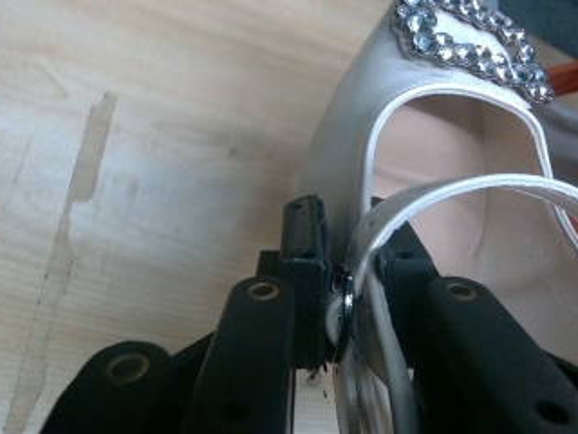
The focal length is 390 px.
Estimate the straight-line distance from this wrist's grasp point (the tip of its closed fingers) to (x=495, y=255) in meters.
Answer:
0.087

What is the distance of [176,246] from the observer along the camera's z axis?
0.182 metres

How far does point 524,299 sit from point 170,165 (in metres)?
0.165

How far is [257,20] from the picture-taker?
0.234m

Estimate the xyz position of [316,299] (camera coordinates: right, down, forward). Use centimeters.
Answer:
(0.6, 1.7, 8.0)

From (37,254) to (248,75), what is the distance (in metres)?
0.138

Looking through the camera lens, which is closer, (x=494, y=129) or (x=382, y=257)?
(x=382, y=257)

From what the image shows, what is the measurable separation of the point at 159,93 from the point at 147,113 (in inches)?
0.52

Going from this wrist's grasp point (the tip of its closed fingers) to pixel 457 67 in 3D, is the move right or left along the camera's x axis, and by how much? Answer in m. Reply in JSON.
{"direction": "right", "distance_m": 0.050}

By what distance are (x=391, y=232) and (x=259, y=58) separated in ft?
0.562

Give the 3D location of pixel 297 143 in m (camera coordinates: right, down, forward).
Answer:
(0.005, -0.041, 0.222)

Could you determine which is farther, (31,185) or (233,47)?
(233,47)

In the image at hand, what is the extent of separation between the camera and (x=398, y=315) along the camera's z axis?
82mm

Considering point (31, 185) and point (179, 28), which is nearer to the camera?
point (31, 185)

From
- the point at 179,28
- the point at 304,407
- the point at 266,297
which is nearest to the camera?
the point at 266,297

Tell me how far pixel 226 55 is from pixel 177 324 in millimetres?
146

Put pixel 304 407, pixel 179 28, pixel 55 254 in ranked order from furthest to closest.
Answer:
pixel 179 28
pixel 304 407
pixel 55 254

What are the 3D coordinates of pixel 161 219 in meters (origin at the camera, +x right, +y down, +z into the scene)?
(-0.058, 0.001, 0.182)

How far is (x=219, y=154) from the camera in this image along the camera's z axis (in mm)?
202

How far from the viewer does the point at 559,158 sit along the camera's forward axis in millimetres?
305

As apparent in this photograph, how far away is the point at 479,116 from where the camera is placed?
6.99 inches

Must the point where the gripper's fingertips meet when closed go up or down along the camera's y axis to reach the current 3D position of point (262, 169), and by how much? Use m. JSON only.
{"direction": "up", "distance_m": 0.033}

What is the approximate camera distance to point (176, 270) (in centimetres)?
17.9

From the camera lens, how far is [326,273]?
8.3 centimetres

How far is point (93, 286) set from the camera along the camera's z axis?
0.541 feet

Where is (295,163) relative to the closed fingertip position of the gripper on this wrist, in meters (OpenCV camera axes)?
(-0.010, -0.037, 0.105)

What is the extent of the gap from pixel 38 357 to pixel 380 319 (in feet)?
0.457
